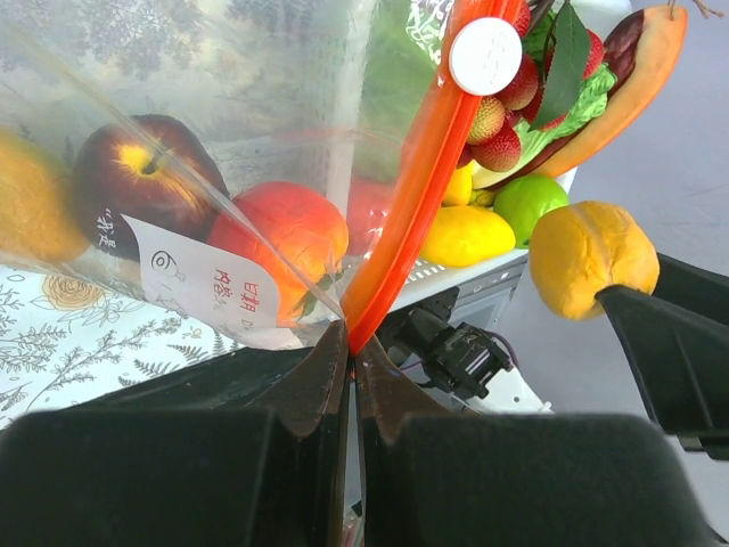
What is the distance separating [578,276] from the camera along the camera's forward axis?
233mm

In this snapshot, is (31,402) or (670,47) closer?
(31,402)

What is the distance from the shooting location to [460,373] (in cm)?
53.5

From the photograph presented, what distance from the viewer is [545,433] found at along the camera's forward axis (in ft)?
0.107

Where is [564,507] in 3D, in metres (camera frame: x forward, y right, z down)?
(0.029, 0.014, 0.015)

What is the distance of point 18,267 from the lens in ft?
0.945

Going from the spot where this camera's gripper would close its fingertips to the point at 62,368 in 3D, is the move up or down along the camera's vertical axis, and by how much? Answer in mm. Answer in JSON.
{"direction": "down", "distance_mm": 53}

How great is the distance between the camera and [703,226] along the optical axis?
1.934ft

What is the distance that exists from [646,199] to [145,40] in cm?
65.5

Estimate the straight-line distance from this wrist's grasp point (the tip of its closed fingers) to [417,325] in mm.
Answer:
470

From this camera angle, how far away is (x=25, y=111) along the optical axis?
9.97 inches

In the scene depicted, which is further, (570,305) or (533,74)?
(533,74)

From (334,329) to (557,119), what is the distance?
294 mm

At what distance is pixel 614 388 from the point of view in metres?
0.734

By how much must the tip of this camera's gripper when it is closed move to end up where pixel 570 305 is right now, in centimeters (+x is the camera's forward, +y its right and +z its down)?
(8.7, 11.5, -0.3)

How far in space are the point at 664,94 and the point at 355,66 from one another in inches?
21.33

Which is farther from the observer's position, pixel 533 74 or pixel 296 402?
pixel 533 74

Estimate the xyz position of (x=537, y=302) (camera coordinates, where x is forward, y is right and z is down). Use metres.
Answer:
(0.807, 0.329, 0.045)

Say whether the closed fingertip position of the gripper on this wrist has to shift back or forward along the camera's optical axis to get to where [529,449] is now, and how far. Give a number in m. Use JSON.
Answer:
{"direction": "back", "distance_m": 0.118}

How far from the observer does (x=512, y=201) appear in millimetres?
476

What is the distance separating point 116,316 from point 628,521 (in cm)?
38.4

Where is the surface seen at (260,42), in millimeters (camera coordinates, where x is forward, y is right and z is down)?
(318, -68, -168)

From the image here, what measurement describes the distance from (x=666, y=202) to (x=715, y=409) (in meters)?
0.507

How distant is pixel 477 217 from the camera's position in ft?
1.424

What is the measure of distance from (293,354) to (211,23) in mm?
337

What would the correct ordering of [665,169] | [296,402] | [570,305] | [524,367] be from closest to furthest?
[296,402] < [570,305] < [665,169] < [524,367]

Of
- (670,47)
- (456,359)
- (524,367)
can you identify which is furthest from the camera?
(524,367)
